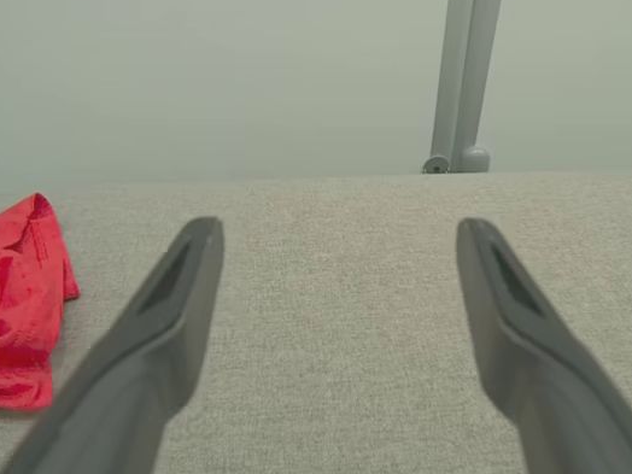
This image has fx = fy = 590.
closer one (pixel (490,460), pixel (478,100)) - pixel (490,460)
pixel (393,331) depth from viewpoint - 318 mm
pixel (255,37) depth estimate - 685 mm
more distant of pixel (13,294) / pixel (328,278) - pixel (328,278)
